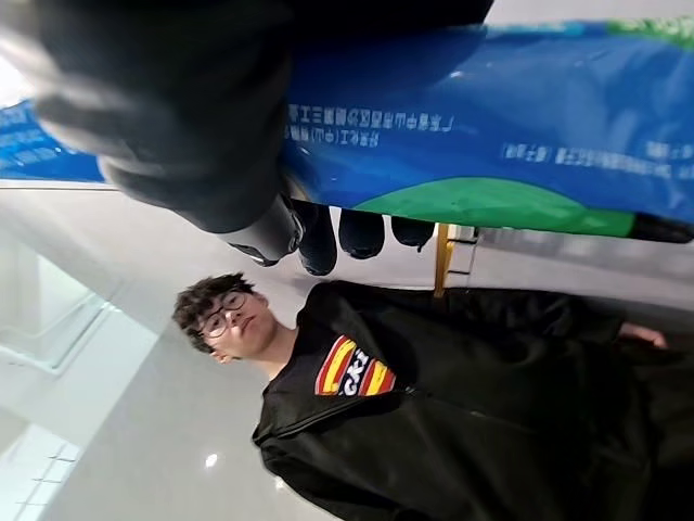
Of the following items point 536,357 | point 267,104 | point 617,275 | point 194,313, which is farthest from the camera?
point 194,313

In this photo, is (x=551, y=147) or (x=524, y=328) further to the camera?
(x=524, y=328)

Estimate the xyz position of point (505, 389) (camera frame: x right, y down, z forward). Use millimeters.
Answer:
(261, 167, 513)

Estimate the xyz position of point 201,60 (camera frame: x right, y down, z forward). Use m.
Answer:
(-0.018, -0.030, 0.047)

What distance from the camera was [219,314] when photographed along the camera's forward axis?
70.3 cm

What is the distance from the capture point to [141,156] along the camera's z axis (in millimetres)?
53

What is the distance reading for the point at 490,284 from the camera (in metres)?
0.58

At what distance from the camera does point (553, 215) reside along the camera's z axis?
78mm

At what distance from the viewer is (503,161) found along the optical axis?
71 millimetres

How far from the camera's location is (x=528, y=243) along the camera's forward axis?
0.49 meters

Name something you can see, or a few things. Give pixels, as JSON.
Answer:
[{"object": "tube", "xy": [522, 129]}]

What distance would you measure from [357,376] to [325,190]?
0.56 metres

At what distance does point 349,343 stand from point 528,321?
307 millimetres

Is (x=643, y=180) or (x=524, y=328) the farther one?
(x=524, y=328)

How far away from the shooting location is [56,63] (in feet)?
0.13

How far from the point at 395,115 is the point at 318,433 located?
590mm

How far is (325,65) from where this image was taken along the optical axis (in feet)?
0.23

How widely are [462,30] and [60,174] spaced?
0.12 metres
